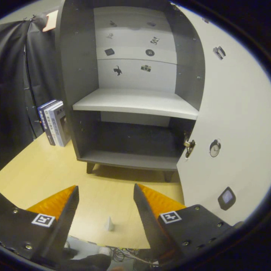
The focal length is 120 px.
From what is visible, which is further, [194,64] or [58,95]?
[58,95]

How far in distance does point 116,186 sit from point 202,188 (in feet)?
1.022

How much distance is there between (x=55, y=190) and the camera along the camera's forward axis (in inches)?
14.13

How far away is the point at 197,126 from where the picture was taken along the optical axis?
281 millimetres

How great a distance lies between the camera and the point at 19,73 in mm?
469

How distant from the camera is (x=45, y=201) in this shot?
2.98 inches

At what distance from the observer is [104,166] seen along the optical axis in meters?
0.496

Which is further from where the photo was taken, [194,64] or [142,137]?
[142,137]

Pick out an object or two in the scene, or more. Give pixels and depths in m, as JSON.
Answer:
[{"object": "open grey cabinet", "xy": [78, 75], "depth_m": 0.296}, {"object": "upright books", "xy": [54, 122], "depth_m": 0.505}, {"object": "pale wooden tabletop", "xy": [43, 169], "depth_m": 0.434}]

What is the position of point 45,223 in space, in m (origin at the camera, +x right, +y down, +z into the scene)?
(-0.052, 0.067, 0.042)

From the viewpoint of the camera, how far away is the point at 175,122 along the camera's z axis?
0.506 m

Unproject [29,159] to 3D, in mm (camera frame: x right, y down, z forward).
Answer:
(-557, 148, 465)

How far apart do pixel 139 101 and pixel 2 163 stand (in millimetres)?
1053

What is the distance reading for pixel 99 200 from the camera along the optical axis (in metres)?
0.358

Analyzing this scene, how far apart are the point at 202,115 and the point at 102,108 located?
9.50 inches

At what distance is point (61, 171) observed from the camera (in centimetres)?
44.3

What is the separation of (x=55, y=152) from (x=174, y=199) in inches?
24.14

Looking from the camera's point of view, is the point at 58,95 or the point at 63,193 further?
the point at 58,95
